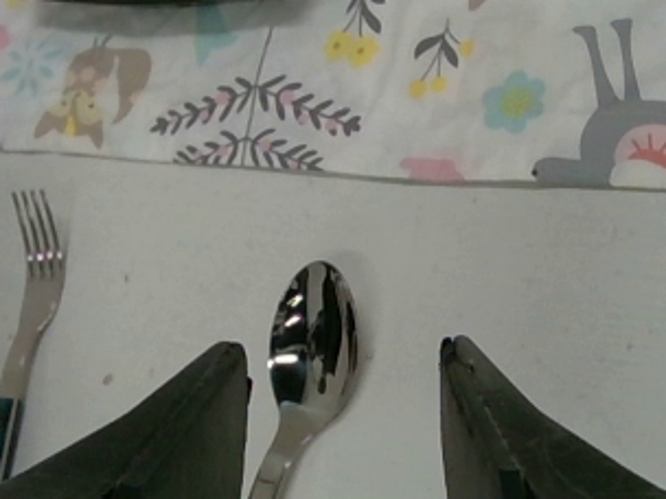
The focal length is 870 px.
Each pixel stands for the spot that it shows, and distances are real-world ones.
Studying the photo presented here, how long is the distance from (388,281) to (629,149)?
0.102m

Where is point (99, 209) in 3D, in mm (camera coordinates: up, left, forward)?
(20, 113, 425)

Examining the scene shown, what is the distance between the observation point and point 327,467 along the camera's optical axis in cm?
32.4

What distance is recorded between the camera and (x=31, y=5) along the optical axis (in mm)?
495

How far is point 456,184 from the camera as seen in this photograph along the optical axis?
33.4 cm

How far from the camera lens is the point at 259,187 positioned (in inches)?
15.03

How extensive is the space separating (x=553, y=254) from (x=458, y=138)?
0.062 m

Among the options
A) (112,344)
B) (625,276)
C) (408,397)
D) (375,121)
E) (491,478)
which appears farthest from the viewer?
(112,344)

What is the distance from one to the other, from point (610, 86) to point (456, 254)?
8.4cm

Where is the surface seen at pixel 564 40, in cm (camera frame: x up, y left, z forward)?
(8.1, -8.9, 32.9)

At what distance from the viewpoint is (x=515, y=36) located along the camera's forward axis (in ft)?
1.116

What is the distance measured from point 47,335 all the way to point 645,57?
29.2 cm

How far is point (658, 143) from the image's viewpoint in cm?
29.9

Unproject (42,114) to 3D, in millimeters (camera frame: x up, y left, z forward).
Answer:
(71, 153, 463)

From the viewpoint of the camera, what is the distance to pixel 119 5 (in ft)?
1.507

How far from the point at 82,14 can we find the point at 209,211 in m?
0.159

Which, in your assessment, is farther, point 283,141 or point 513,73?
point 283,141

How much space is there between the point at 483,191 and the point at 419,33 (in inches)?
3.12

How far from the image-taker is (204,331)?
37.1 centimetres

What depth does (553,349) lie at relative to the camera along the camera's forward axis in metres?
0.297

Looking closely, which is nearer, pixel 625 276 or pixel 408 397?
pixel 625 276

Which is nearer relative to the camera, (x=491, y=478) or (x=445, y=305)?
(x=491, y=478)

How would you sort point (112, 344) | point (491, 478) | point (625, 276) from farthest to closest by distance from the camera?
point (112, 344) > point (625, 276) > point (491, 478)
